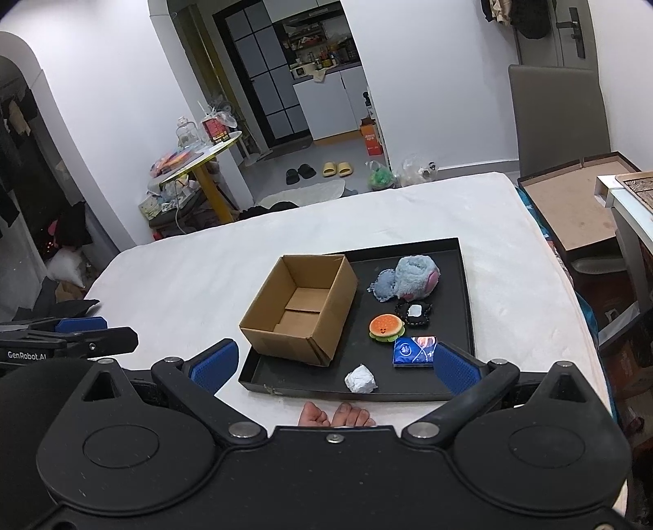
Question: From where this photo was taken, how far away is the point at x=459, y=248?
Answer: 599 mm

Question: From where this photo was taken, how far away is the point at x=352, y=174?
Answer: 2159 mm

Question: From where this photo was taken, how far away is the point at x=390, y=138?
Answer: 1653 mm

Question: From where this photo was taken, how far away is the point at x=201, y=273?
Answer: 910 mm

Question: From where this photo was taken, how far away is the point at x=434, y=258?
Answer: 626 mm

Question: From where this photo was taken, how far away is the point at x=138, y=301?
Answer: 915 mm

